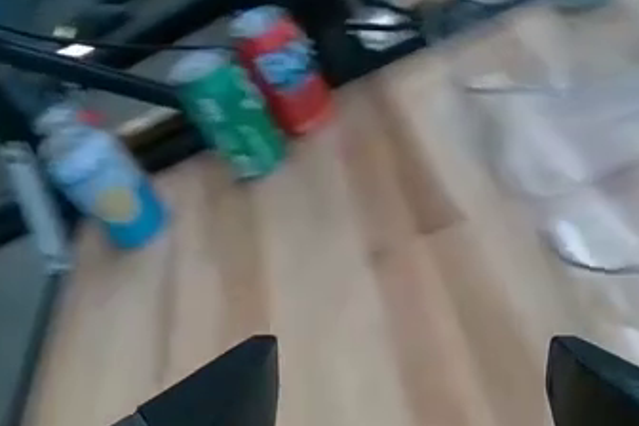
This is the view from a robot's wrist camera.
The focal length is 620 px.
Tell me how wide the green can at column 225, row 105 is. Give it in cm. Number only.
6.5

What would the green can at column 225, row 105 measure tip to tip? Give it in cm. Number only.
13.5

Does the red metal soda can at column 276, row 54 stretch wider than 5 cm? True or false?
true

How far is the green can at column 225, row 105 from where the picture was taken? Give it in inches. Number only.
22.4

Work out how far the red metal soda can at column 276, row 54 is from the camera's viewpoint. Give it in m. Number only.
0.585

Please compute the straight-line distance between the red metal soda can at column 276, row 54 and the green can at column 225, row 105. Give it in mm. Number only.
72

